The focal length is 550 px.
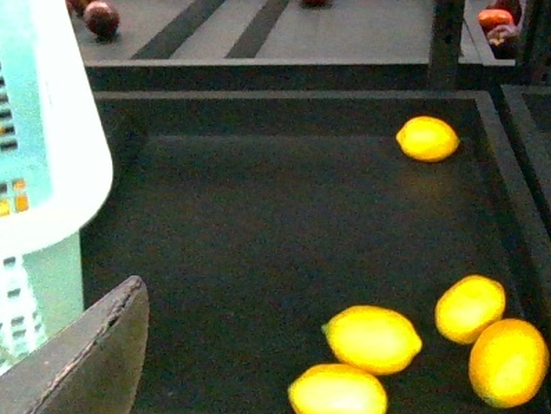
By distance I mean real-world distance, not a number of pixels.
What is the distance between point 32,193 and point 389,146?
547 millimetres

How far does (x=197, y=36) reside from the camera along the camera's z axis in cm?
124.1

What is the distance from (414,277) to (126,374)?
0.57m

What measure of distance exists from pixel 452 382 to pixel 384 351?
73 mm

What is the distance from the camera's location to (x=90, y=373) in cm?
8.3

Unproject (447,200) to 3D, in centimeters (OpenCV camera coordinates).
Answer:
(23.7, -1.0, 74.2)

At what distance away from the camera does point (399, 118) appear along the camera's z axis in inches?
33.20

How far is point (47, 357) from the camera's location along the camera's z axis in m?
0.08

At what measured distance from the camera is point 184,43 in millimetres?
1206

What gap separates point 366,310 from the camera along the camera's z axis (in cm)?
54.5

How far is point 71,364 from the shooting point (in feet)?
0.26

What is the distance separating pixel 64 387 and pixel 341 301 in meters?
0.55

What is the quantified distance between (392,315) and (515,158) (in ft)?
1.13

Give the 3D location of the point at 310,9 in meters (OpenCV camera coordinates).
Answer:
(0.089, -0.500, 1.363)

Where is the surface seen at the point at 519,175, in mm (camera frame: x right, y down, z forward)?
(310, -40, 672)

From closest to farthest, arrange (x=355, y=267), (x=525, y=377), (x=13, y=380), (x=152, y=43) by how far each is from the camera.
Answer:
(x=13, y=380) < (x=525, y=377) < (x=355, y=267) < (x=152, y=43)

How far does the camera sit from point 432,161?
81.5 cm

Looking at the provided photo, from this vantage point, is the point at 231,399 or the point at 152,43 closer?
the point at 231,399

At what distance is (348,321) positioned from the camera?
0.54 meters

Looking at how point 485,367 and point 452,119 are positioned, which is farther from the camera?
point 452,119

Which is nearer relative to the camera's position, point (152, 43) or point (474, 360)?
point (474, 360)

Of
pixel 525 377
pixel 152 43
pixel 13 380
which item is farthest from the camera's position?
pixel 152 43

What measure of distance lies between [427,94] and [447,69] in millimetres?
52
